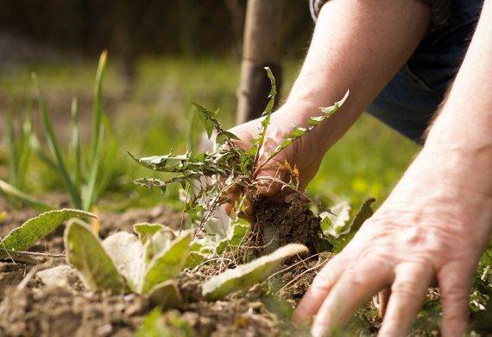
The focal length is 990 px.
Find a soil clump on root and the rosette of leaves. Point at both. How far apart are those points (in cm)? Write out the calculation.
Soil clump on root: at (283, 225), depth ~ 100.8 cm
Rosette of leaves: at (223, 162), depth ~ 100.2 cm
Difference across the image ~ 8.8 cm
Depth difference = 100.8 - 100.2 = 0.6 cm
Distance = sqrt(difference across the image**2 + depth difference**2) = sqrt(8.8**2 + 0.6**2) = 8.8 cm
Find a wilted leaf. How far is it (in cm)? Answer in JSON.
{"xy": [249, 272], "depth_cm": 87.9}
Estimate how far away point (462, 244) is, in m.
0.862
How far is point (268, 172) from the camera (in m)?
1.006
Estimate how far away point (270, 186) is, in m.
0.996
